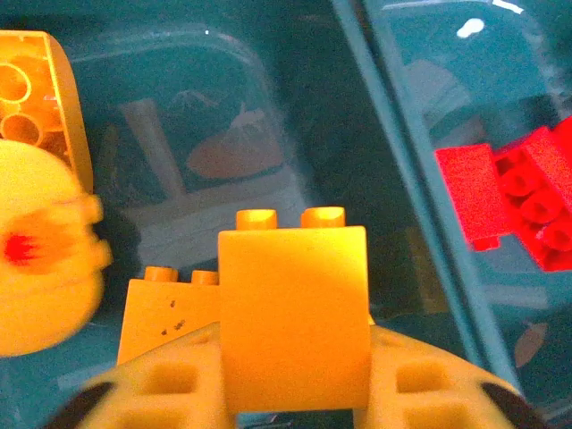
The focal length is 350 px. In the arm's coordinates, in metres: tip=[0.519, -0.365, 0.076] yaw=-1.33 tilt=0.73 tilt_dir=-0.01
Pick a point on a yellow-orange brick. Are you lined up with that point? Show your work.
Yellow-orange brick: at (293, 304)
Where the gripper would land if lowered vertically: (289, 345)
Gap right in the image: about -0.003 m
Gap up in the image: about 0.011 m
Image right, in the arm's axes = (cos(yaw), sin(yaw)) = (cos(-1.33), sin(-1.33)) = (0.238, -0.971)
Image up, in the arm's axes = (-sin(yaw), cos(yaw)) = (0.971, 0.238)
Move = gap right * image right + gap up * image up = -0.003 * (0.238, -0.971) + 0.011 * (0.971, 0.238) = (0.010, 0.006) m
Target = tip + move = (0.519, -0.365) + (0.010, 0.006) = (0.529, -0.359) m
Distance to move = sqrt(0.010^2 + 0.006^2) = 0.012 m
Lined up (within 0.02 m)? 0.012 < 0.02, so yes
